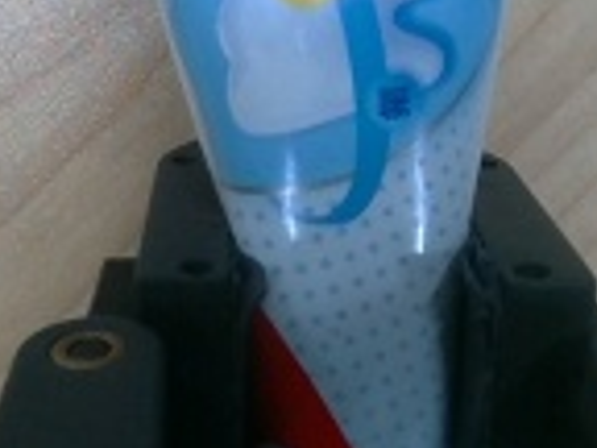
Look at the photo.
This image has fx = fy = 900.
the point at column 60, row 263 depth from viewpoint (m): 0.12
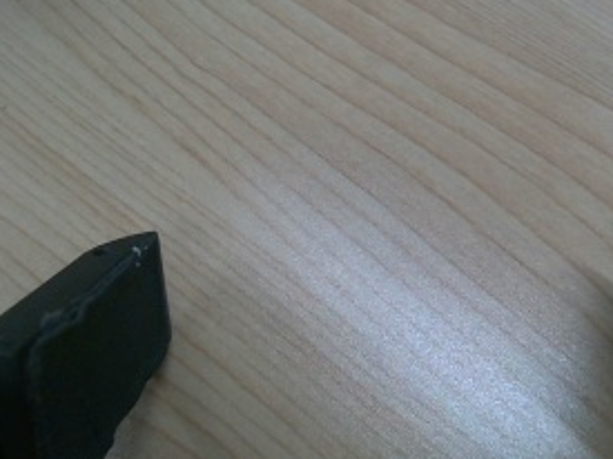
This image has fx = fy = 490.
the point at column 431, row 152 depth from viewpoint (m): 0.11
